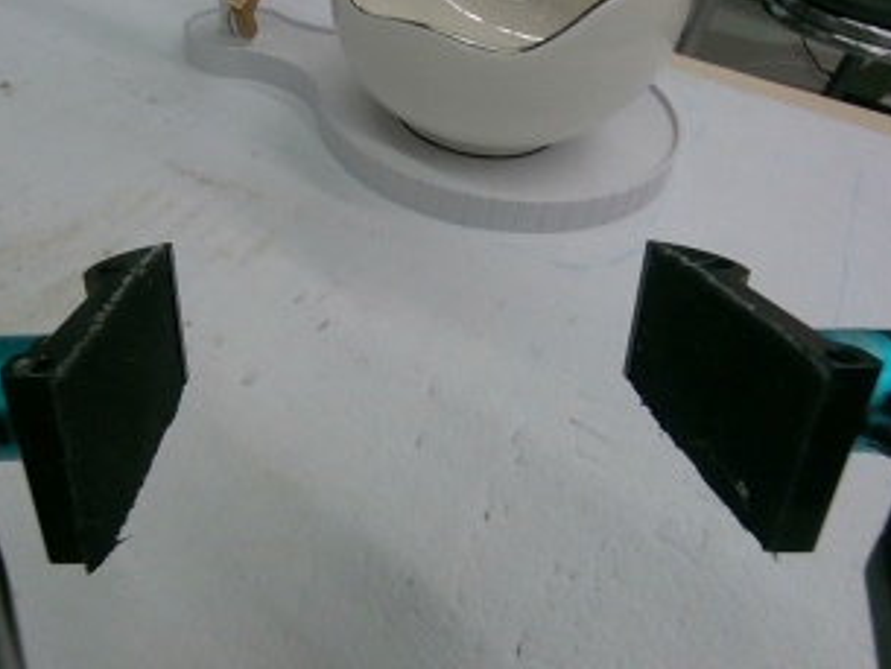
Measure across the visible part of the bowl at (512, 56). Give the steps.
Actual size ~ 11.2 cm
Edges: (352, 62), (661, 62)
Apparent size = 661 - 352 = 309 px
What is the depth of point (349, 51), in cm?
24.2
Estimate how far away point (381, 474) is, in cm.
17.6
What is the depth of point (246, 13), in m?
0.315
